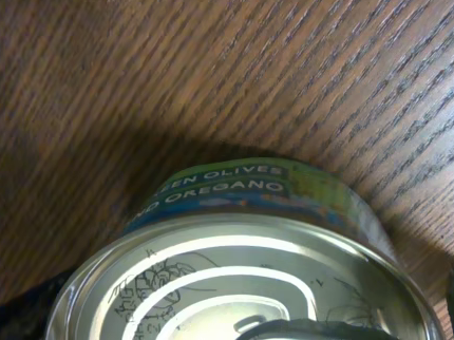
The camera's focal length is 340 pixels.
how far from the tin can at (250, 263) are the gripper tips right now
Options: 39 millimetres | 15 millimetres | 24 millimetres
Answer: 39 millimetres
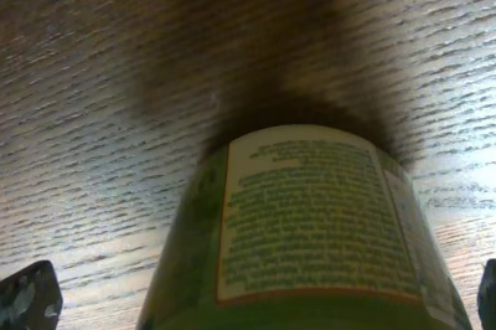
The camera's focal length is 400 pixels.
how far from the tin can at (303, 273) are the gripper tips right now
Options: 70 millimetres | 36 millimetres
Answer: 36 millimetres
